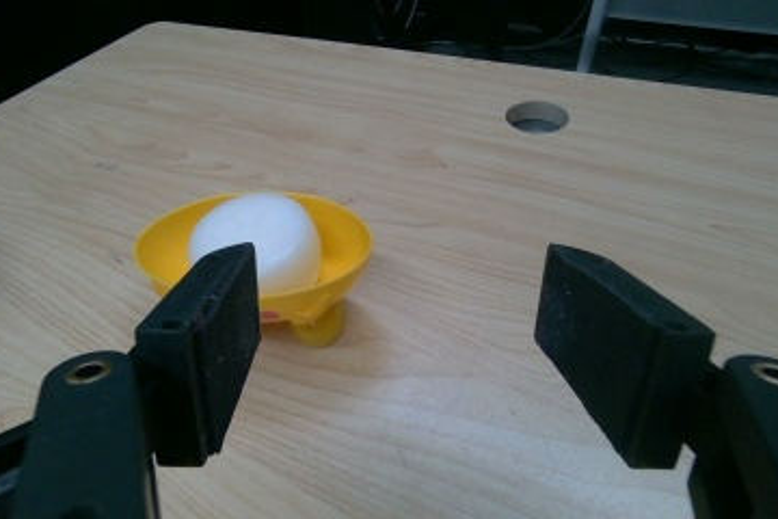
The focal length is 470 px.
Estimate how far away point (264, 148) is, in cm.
40.0
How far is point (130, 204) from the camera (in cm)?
36.8
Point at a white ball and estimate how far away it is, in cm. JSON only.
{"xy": [264, 219], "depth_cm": 23.6}
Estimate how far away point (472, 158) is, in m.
0.357
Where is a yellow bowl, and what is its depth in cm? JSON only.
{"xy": [312, 308], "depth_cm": 22.4}
